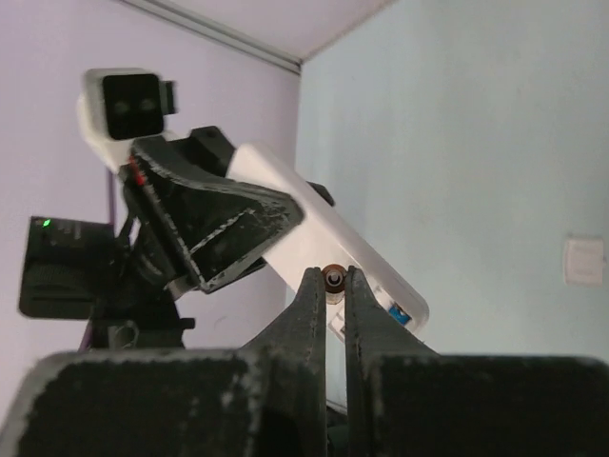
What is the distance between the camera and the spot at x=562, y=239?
roughly 42.2 cm
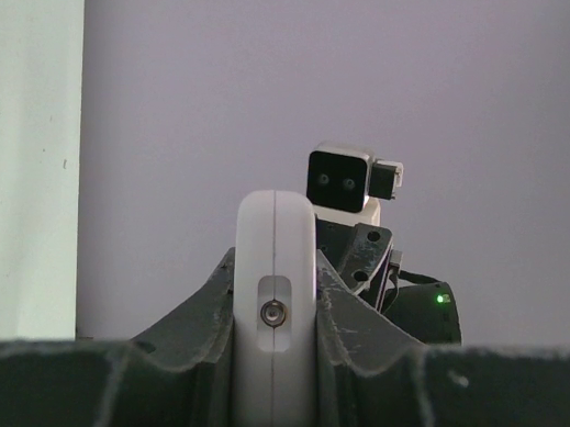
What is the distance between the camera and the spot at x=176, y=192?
roughly 87.1 cm
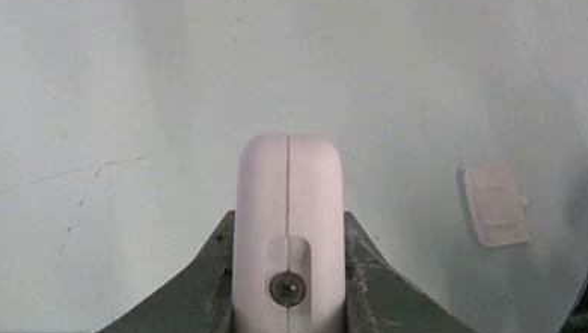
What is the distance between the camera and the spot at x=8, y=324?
roughly 33.6 cm
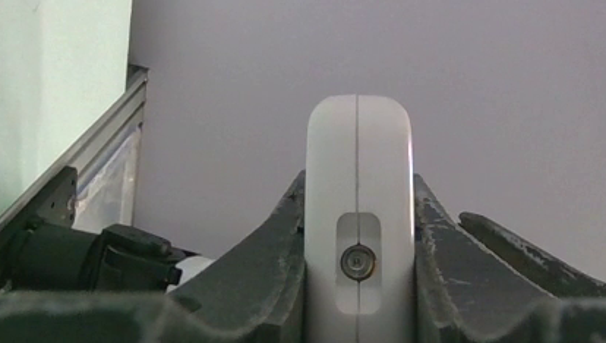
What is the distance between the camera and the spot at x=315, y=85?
roughly 79.0 cm
